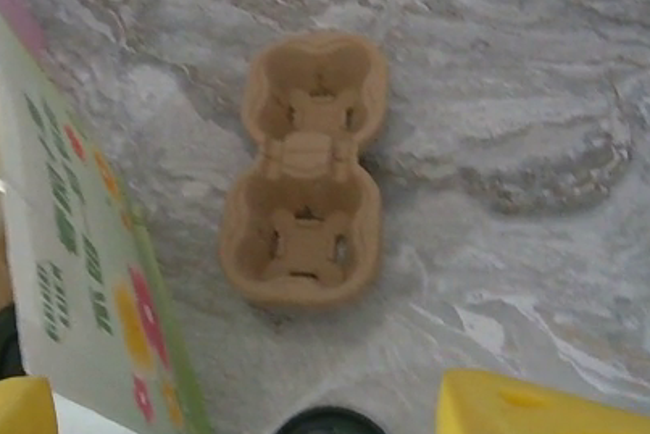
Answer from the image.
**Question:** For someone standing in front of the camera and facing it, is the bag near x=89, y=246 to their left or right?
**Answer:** Right

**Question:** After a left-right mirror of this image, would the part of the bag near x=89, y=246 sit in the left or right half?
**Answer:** Right

